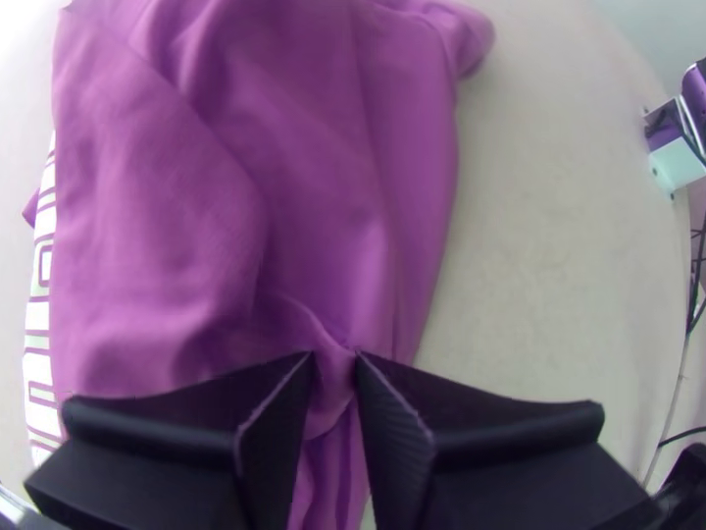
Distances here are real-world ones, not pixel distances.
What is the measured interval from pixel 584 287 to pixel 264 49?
20.6 centimetres

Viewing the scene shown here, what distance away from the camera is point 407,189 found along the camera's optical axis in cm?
13.4

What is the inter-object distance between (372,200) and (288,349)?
0.181 feet

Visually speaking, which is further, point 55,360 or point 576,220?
point 576,220

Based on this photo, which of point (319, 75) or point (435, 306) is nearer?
point (319, 75)

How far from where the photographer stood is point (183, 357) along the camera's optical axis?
8.1 cm

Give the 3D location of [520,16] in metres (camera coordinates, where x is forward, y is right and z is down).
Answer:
(0.219, 0.157, -0.227)

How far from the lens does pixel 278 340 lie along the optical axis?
9.9cm

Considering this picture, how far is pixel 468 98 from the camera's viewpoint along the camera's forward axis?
177mm

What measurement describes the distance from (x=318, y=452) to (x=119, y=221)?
100 millimetres

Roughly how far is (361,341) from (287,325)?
0.025m

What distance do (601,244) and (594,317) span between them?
0.050 metres

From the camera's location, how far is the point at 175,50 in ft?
0.260

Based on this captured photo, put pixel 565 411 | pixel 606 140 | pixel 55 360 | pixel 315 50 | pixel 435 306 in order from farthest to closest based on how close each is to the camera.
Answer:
1. pixel 606 140
2. pixel 435 306
3. pixel 315 50
4. pixel 55 360
5. pixel 565 411

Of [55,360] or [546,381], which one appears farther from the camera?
[546,381]

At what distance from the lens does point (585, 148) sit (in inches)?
7.74

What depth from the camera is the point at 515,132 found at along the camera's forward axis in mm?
180

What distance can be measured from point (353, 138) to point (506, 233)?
9.9 cm

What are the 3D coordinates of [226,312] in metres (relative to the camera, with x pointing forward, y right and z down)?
(0.086, -0.034, 0.013)

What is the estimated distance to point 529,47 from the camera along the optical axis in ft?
0.681

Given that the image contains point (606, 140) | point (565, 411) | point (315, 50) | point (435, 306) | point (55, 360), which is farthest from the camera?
point (606, 140)

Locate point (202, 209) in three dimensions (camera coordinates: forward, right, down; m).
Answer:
(0.086, -0.041, -0.016)

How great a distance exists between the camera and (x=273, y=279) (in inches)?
4.02
